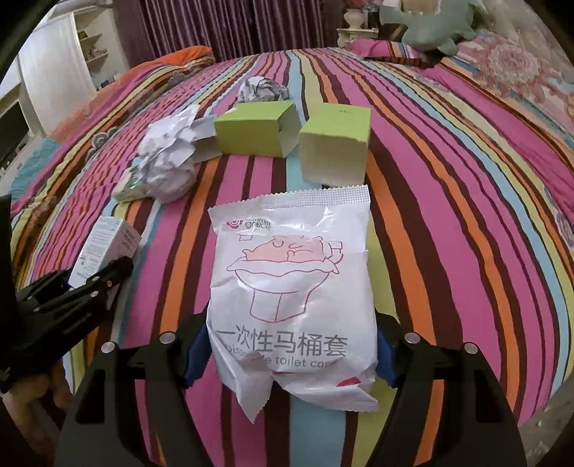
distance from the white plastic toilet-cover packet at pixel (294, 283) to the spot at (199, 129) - 26cm
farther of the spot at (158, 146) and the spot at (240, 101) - the spot at (240, 101)
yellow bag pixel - not found
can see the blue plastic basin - NO
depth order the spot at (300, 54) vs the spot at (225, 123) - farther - the spot at (300, 54)
